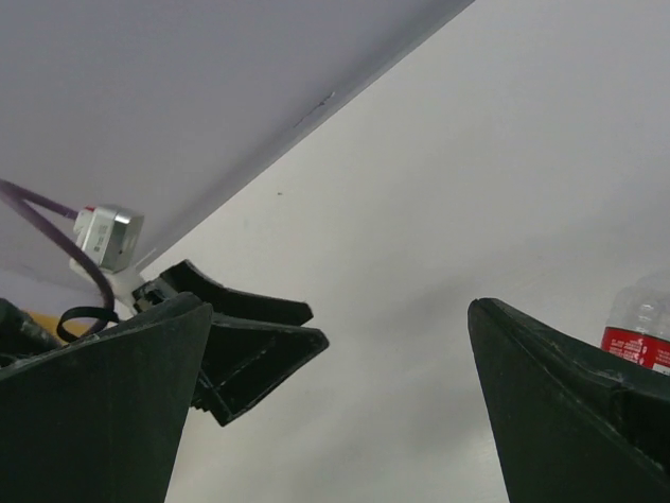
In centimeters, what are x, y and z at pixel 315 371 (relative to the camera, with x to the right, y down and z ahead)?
(-2.5, 15.4, 58.9)

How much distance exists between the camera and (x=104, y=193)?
2.694 feet

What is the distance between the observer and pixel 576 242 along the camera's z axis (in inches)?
17.37

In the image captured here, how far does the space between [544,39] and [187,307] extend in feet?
1.836

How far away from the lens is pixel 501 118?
53.3cm

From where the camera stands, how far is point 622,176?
432mm

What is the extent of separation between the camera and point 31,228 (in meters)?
0.853

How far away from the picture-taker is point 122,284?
30.9cm

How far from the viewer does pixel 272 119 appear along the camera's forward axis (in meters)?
0.778

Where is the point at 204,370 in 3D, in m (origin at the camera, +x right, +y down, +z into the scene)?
(-0.081, 0.074, 0.285)

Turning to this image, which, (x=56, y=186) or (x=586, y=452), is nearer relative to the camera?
(x=586, y=452)

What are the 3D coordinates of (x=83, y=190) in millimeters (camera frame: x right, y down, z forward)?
(-440, -107, 803)

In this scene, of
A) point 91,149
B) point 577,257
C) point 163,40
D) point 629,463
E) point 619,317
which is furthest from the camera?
point 91,149

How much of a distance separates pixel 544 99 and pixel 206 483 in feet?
2.189

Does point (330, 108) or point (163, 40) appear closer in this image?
point (163, 40)

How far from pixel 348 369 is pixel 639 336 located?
318 millimetres

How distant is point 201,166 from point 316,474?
21.73 inches

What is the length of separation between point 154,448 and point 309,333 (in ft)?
0.650

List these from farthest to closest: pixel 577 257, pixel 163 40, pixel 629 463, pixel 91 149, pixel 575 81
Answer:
pixel 91 149 → pixel 163 40 → pixel 575 81 → pixel 577 257 → pixel 629 463

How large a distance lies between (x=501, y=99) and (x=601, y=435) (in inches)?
21.12

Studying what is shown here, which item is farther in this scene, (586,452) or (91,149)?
(91,149)

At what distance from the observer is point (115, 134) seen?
0.725 meters

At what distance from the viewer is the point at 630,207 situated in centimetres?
42.1
